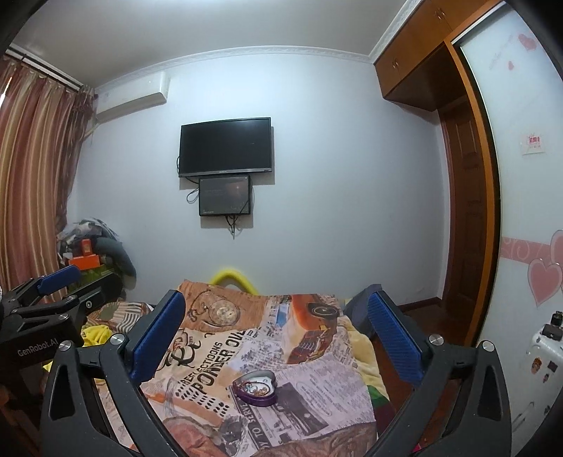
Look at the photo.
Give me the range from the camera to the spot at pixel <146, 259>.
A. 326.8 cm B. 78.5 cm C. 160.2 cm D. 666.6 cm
C
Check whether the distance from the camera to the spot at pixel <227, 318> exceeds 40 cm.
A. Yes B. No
A
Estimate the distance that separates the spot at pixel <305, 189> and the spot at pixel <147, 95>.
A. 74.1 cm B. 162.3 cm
B
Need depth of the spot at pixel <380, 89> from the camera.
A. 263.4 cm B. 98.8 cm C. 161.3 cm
C
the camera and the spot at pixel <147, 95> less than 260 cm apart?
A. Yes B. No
A
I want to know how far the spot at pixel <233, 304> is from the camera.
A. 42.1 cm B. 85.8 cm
B
